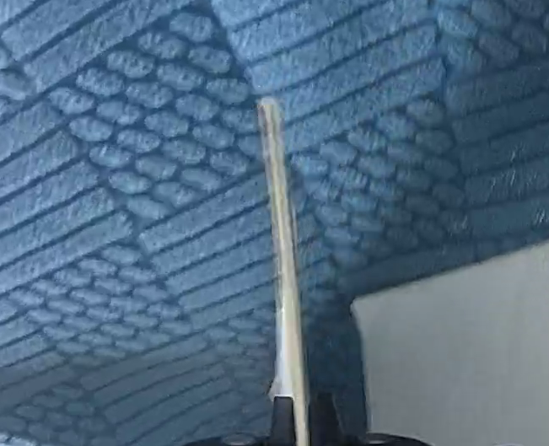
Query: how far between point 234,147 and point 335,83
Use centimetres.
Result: 3.1 centimetres.
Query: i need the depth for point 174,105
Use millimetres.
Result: 151 millimetres.
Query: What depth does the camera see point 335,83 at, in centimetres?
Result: 15.0 centimetres.
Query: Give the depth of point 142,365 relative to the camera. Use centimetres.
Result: 20.9 centimetres.
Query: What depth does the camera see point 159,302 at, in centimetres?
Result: 19.3 centimetres.
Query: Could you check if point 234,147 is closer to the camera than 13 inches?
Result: Yes.
